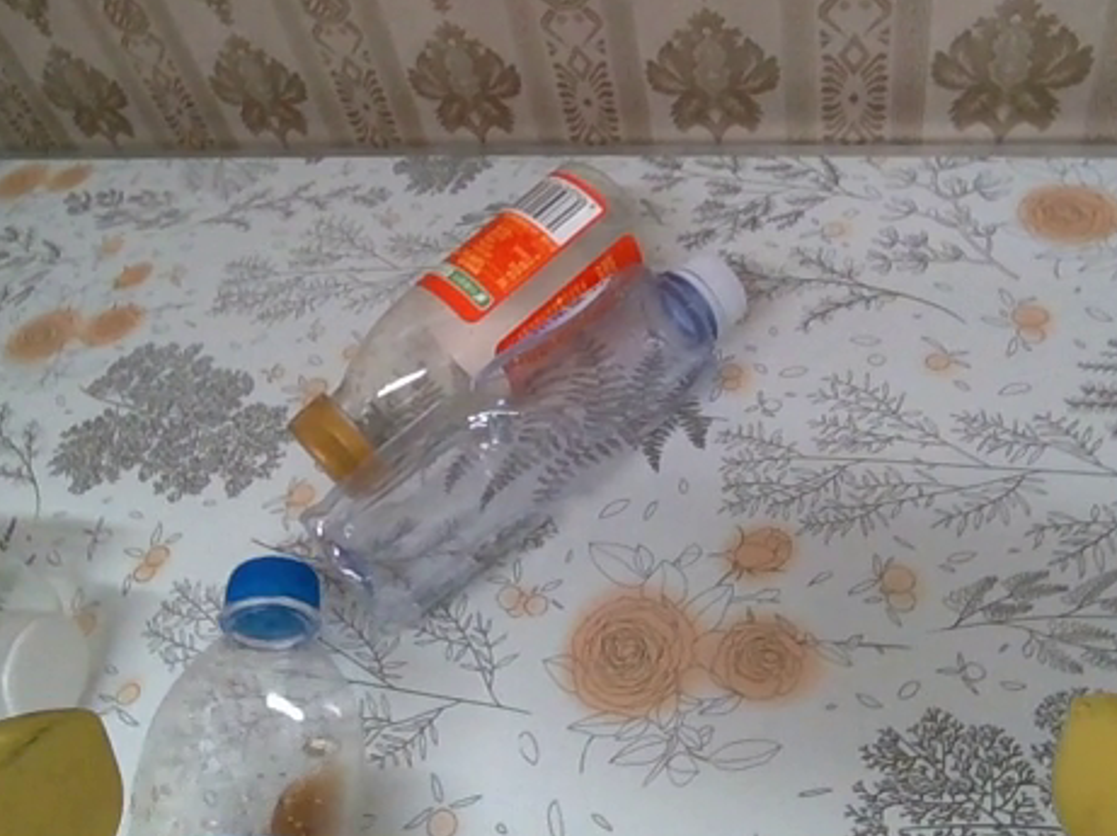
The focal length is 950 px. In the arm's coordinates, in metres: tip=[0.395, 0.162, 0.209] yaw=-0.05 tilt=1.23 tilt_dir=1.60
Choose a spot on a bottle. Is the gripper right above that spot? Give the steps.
Bottle: pixel (253, 757)
Spot straight below the gripper: below the image
Error right in the image ≈ -0.125 m
Error up in the image ≈ 0.074 m
Image right, in the arm's axes = (cos(yaw), sin(yaw)) = (cos(-0.05), sin(-0.05)) = (0.999, -0.050)
Image up, in the arm's axes = (-sin(yaw), cos(yaw)) = (0.050, 0.999)
Move = error right × image right + error up × image up = -0.125 × (0.999, -0.050) + 0.074 × (0.050, 0.999) = (-0.121, 0.080) m
New position = tip + move = (0.395, 0.162) + (-0.121, 0.080) = (0.274, 0.242) m
Length of the move = √((-0.121)² + 0.080²) = 0.145 m
Lined up (within 0.02 m)? 0.145 ≥ 0.02, so no
